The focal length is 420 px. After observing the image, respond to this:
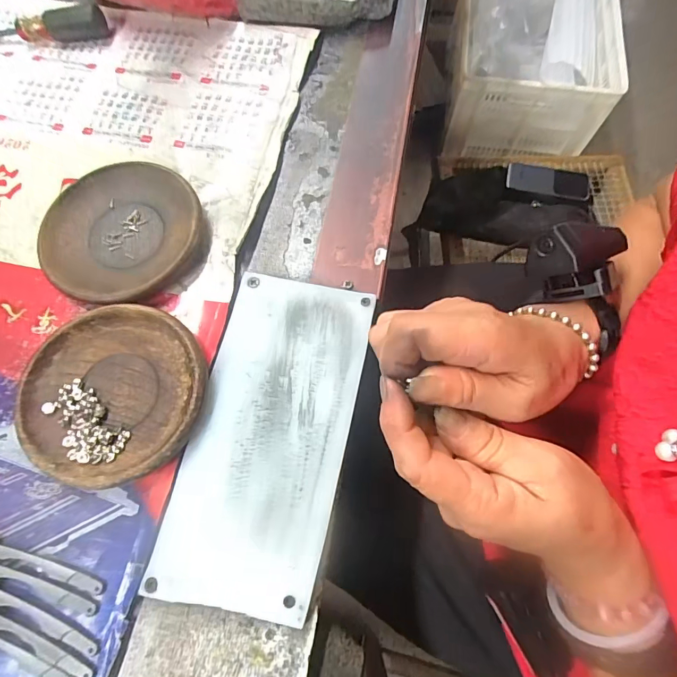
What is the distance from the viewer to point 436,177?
724mm

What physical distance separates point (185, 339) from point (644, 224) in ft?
1.123

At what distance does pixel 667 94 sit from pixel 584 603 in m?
1.703

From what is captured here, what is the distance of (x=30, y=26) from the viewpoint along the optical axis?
1.233 feet

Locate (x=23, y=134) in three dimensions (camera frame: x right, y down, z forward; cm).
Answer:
(-26.7, -17.3, 35.3)

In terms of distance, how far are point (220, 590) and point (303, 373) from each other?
0.127m

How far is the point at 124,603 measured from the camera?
0.228m

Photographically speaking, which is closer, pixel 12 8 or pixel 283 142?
pixel 283 142

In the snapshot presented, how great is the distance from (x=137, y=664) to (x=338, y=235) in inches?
11.14

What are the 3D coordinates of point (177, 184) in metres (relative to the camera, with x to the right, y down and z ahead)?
(-0.120, -0.115, 0.310)

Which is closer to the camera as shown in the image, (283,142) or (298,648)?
(298,648)

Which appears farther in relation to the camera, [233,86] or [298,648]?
[233,86]

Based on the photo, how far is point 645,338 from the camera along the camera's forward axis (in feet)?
0.737

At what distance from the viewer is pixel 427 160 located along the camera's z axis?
1.152 m

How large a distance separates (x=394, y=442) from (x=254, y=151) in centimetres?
25.9

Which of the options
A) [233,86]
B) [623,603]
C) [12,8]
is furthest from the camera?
[12,8]

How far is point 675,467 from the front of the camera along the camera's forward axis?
0.668ft

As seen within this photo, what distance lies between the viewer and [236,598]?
0.734 feet

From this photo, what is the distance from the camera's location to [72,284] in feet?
0.937

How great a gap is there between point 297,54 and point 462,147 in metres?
0.849

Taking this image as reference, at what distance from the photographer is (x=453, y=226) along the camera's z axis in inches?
27.73

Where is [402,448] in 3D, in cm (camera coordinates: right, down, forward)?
(2.9, 5.0, 18.9)

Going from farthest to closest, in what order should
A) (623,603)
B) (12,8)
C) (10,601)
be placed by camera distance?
(12,8) → (10,601) → (623,603)
